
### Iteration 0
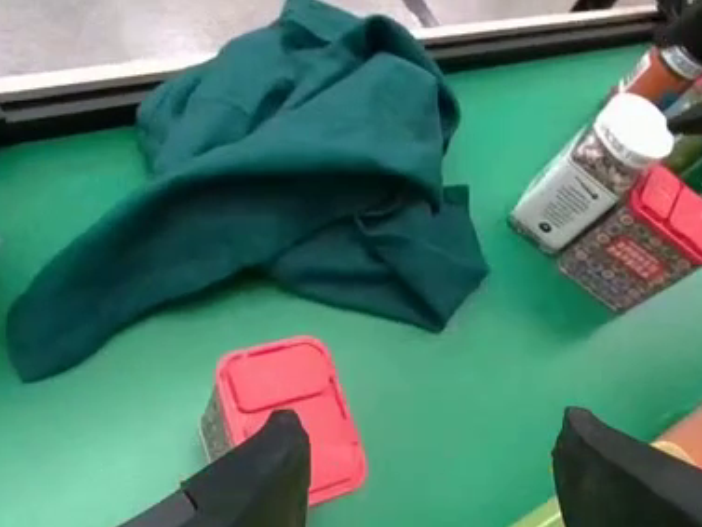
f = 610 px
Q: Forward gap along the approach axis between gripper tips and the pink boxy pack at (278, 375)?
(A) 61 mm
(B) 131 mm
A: B

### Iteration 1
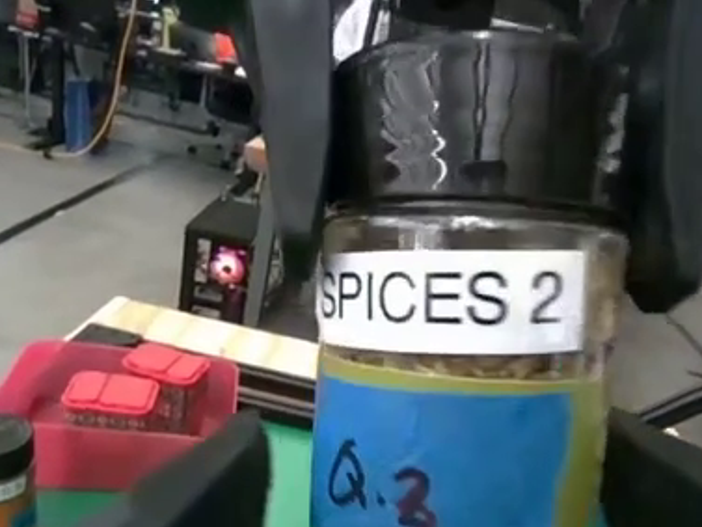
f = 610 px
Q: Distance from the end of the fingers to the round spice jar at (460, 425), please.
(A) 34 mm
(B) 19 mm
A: A

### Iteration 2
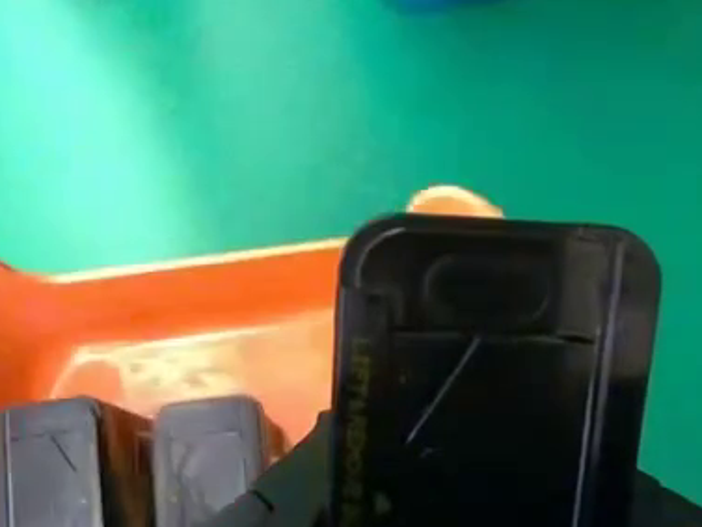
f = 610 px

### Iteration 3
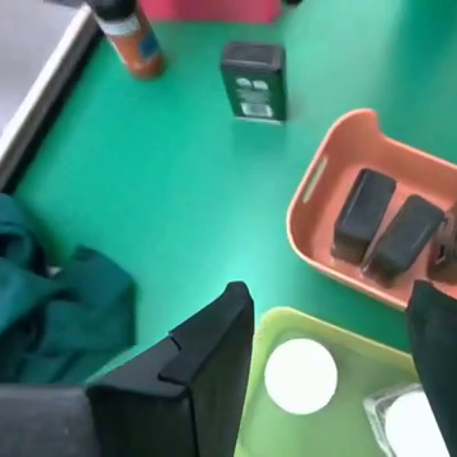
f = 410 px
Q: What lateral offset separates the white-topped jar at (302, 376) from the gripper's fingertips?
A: left: 3 mm
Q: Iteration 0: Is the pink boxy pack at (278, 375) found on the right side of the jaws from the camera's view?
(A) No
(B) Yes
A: A
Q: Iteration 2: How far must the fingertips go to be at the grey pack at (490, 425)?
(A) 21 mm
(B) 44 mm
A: B
